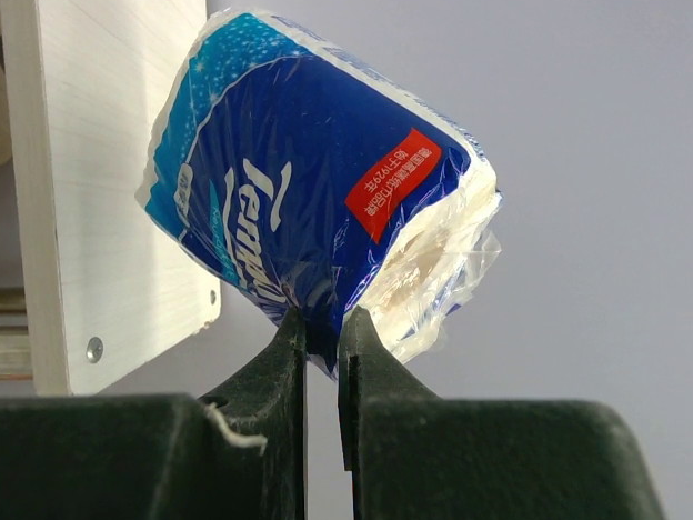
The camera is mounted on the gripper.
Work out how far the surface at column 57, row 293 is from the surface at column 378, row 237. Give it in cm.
~14.6 cm
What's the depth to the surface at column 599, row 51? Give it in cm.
~35.1 cm
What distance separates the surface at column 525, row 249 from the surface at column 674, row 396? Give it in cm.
~18.0 cm
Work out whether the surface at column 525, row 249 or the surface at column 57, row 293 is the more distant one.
The surface at column 525, row 249
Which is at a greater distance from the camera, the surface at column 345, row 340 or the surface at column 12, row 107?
The surface at column 12, row 107
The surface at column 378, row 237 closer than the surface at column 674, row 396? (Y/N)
Y
